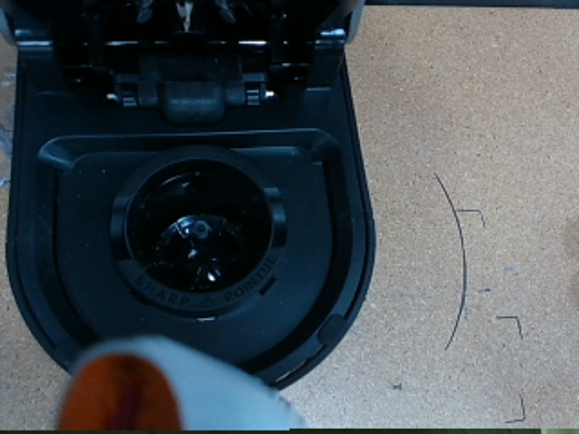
Has the round chamber at (199, 235) got more than 10 cm of space between it and the camera? Answer yes or no.
yes
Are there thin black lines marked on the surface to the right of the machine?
Yes, there is a curved line and some small corner marks on the surface there.
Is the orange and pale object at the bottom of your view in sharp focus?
No, it looks blurry.
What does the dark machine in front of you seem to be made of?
It seems to be made mostly of black plastic.
